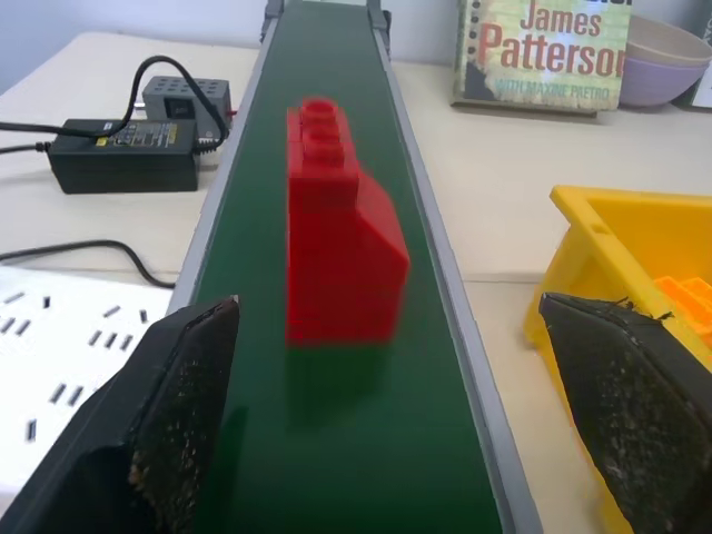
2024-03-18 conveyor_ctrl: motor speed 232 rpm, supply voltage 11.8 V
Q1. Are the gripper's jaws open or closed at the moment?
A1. The gripper is open.

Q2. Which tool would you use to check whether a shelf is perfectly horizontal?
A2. A spirit level

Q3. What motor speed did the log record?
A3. The log recorded a motor speed of 232 rpm.

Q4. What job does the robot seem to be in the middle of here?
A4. Picking up a toy brick

Q5. At what distance from the camera does the block at (335, 250) appear? Tell me briefly.
A5. I'd estimate 10.8 centimeters.

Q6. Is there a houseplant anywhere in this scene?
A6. No, there is no houseplant in view.

Q7. Say whether the surface at (620, 448) is located less than 5 centimeters from the camera that shot this.
A7. no

